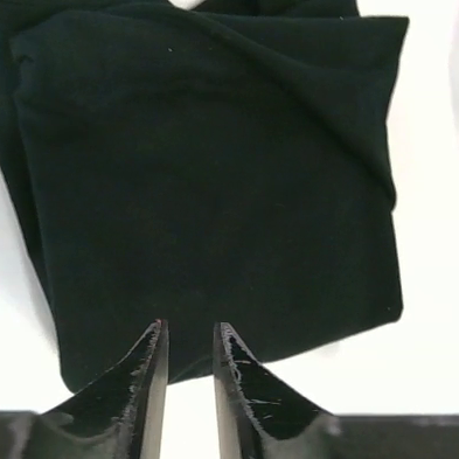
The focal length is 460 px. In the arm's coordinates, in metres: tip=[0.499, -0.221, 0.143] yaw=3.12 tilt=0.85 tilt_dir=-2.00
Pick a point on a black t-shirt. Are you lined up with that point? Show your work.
Black t-shirt: pixel (194, 158)
Where the gripper would land, going straight down: (129, 301)
Error right in the image ≈ 0.039 m
Error up in the image ≈ 0.068 m
Image right, in the arm's axes = (cos(yaw), sin(yaw)) = (cos(3.12), sin(3.12)) = (-1.000, 0.022)
Image up, in the arm's axes = (-sin(yaw), cos(yaw)) = (-0.022, -1.000)
Move = error right · image right + error up · image up = 0.039 · (-1.000, 0.022) + 0.068 · (-0.022, -1.000) = (-0.040, -0.067) m
Goal = tip + move = (0.499, -0.221) + (-0.040, -0.067) = (0.459, -0.288) m
Distance to move = √((-0.040)² + (-0.067)²) = 0.078 m
Lined up (within 0.02 m)? 0.078 ≥ 0.02, so no
